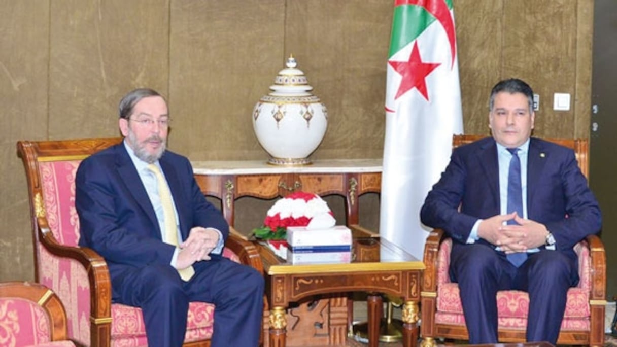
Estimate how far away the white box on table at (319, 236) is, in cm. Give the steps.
Edges: (286, 237), (351, 235)
Actual size ~ 26.9 cm
Apparent size = sqrt((351 - 286)**2 + (237 - 235)**2) = 65 px
Focal length ~ 1130 px
Distance from the camera = focal length * actual size / apparent size = 1130 * 26.9 / 65 = 467.6 cm
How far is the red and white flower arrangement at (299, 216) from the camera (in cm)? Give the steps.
Edges: (251, 235), (333, 213)
Actual size ~ 36.5 cm
Apparent size = sqrt((333 - 251)**2 + (235 - 213)**2) = 85 px
Distance from the camera = focal length * actual size / apparent size = 1130 * 36.5 / 85 = 485.2 cm
